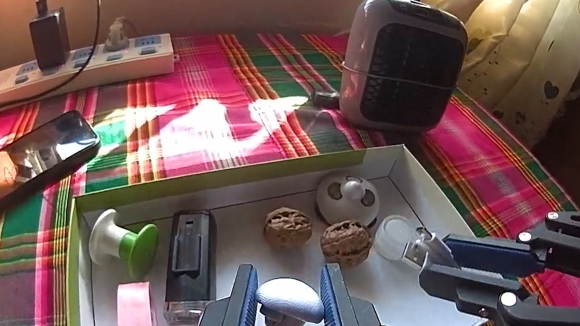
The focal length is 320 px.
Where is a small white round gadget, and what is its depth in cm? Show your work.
Location: (348, 198)
Edges: (315, 197), (377, 201)
Span in pixels = √((377 − 315)² + (201 − 197)²) = 62 px
Actual span ≈ 4.3 cm
Depth = focal length × actual span ÷ span in pixels = 320 × 4.3 ÷ 62 = 22.2 cm
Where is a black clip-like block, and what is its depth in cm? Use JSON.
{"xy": [189, 255], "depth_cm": 16.4}
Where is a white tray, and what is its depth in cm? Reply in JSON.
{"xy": [424, 176], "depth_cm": 22.4}
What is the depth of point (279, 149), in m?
0.270
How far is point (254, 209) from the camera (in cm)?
22.0
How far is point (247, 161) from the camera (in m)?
0.251
